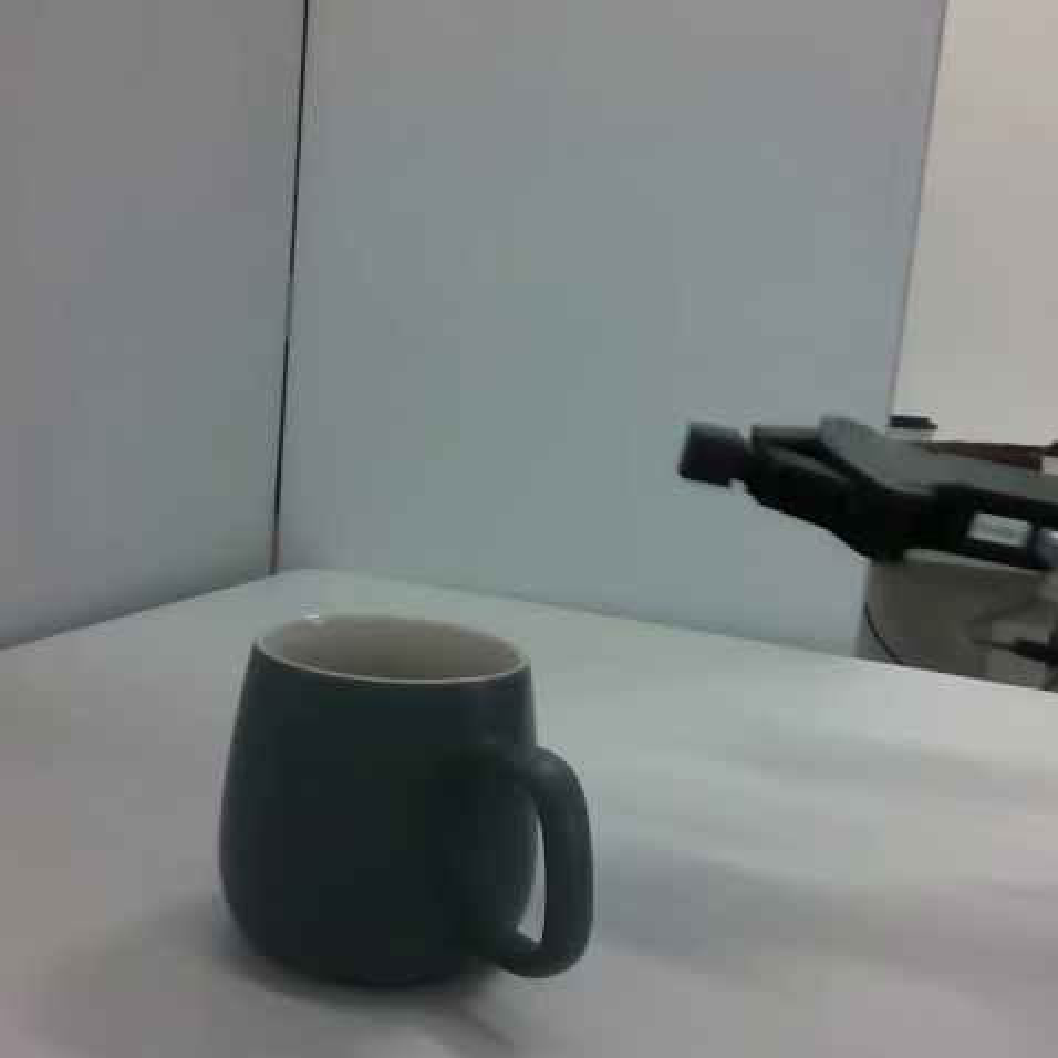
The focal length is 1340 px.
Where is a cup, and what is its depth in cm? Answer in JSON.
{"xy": [388, 791], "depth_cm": 32.2}
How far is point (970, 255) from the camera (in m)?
1.967
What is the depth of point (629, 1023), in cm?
32.9
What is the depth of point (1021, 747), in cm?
59.0
